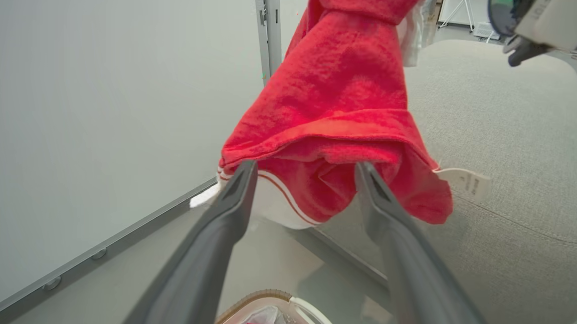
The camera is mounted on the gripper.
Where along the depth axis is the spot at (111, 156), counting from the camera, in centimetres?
52.7
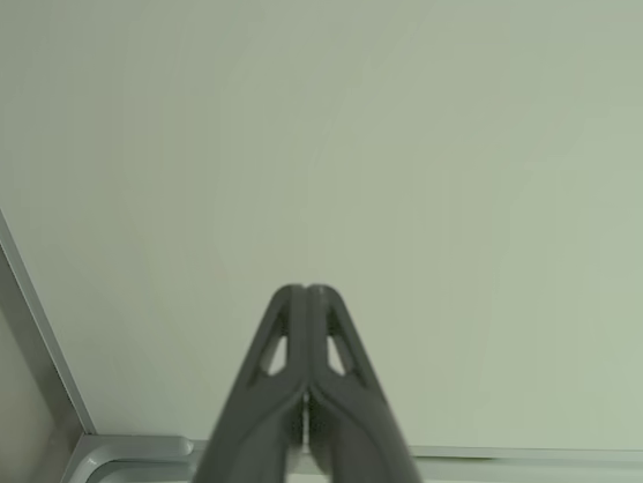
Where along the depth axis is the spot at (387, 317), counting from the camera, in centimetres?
72.6
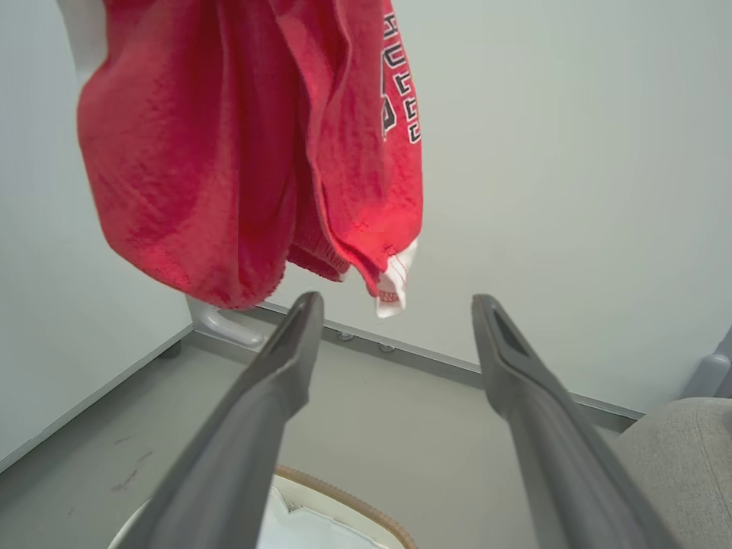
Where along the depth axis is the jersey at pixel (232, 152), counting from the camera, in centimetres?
14.8
